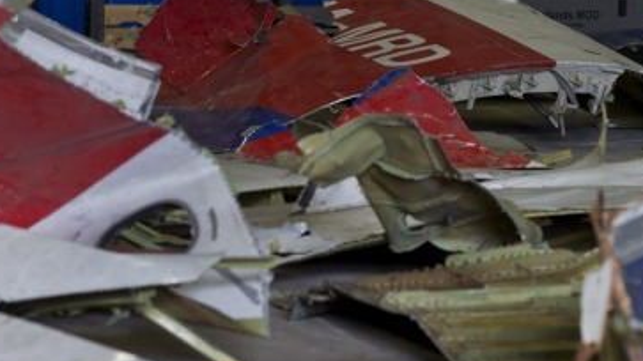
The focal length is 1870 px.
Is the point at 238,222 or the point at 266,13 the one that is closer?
the point at 238,222

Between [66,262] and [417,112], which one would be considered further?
[417,112]

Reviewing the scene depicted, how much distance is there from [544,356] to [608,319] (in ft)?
3.06

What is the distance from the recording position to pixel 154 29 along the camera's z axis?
838 centimetres

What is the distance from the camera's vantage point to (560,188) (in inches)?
220

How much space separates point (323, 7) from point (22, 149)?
4641mm

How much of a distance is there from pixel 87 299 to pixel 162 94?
4.20 metres

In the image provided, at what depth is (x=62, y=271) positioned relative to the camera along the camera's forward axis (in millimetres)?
3941

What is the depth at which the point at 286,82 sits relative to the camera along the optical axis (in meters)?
7.49

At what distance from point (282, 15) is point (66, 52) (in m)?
4.09

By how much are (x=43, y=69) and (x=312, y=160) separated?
69 cm

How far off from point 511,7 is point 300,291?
391 cm

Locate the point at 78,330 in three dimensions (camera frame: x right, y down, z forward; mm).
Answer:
(-600, 370, 4657)

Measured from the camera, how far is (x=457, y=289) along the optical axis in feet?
14.6

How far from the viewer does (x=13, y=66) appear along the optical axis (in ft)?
14.6

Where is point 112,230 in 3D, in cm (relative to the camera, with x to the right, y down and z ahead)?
(-47, 11, 423)

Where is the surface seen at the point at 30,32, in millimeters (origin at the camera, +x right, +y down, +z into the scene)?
(-698, -356, 4516)

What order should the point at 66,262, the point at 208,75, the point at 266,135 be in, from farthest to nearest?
the point at 208,75, the point at 266,135, the point at 66,262

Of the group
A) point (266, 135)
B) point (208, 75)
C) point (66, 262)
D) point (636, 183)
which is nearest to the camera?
point (66, 262)

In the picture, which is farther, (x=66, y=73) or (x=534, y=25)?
(x=534, y=25)

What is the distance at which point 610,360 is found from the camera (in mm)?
3301

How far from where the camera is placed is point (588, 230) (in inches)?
207

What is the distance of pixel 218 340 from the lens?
15.0ft
